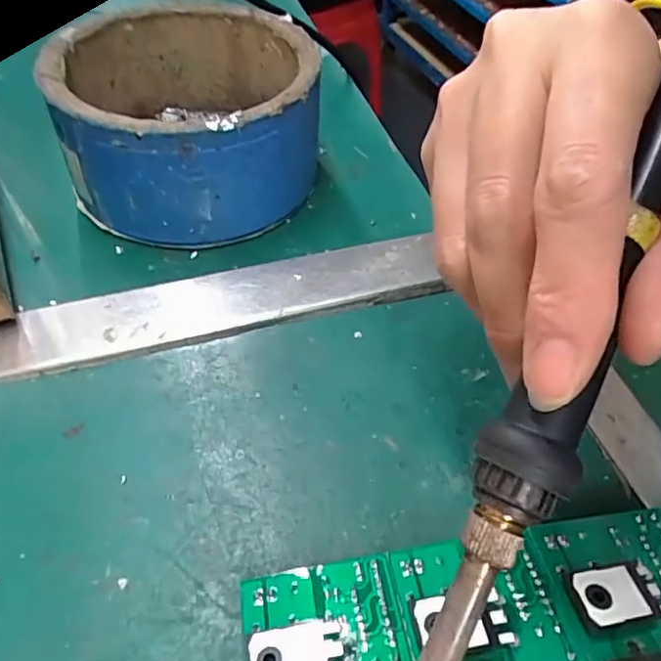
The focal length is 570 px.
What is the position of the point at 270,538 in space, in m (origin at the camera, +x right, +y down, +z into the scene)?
(-0.020, 0.068, 0.188)

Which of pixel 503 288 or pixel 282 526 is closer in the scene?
pixel 503 288

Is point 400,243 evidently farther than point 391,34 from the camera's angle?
No

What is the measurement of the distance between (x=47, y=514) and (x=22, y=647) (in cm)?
3.9

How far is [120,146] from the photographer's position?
22.2 centimetres

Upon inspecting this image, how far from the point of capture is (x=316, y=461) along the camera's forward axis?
206 millimetres

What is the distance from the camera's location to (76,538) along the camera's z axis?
18.7 centimetres

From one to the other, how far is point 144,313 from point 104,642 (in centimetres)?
11.9

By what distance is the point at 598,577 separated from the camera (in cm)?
16.0

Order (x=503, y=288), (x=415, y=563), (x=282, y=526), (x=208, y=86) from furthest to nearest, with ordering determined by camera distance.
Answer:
(x=208, y=86) → (x=282, y=526) → (x=415, y=563) → (x=503, y=288)

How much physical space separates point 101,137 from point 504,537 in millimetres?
200

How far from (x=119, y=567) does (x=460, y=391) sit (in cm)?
13.5

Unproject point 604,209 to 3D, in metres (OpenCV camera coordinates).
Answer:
(0.054, -0.024, 0.113)

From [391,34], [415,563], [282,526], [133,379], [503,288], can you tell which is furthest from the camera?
[391,34]

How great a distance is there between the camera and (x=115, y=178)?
23.6 centimetres

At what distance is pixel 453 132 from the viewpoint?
0.155 m

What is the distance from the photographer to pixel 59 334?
229mm

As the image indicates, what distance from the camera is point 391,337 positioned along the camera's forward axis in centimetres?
24.1

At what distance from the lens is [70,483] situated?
19.8cm

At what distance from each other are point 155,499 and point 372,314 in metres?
0.113

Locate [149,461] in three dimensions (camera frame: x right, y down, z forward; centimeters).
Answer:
(-6.5, 4.6, 20.4)

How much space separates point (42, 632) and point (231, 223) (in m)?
0.167

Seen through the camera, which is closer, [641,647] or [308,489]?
[641,647]
